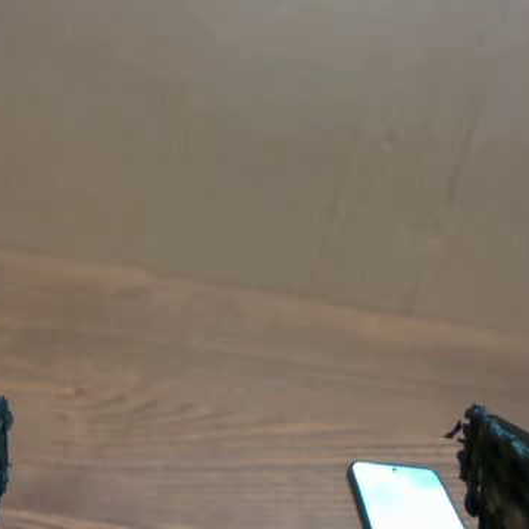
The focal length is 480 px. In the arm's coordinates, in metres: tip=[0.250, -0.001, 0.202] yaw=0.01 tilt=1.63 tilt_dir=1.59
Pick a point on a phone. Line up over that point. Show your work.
Phone: at (401, 494)
Spot straight below the gripper: below the picture
Error right in the picture ≈ 0.171 m
Error up in the picture ≈ 0.190 m
Picture right, in the arm's axes = (cos(yaw), sin(yaw)) = (cos(0.01), sin(0.01)) = (1.000, 0.010)
Picture up, in the arm's axes = (-sin(yaw), cos(yaw)) = (-0.010, 1.000)
Move = error right × picture right + error up × picture up = 0.171 × (1.000, 0.010) + 0.190 × (-0.010, 1.000) = (0.169, 0.192) m
Goal = tip + move = (0.250, -0.001) + (0.169, 0.192) = (0.419, 0.191) m
Length of the move = √(0.169² + 0.192²) = 0.256 m
Lined up before the move (within 0.02 m)? 0.256 ≥ 0.02, so no
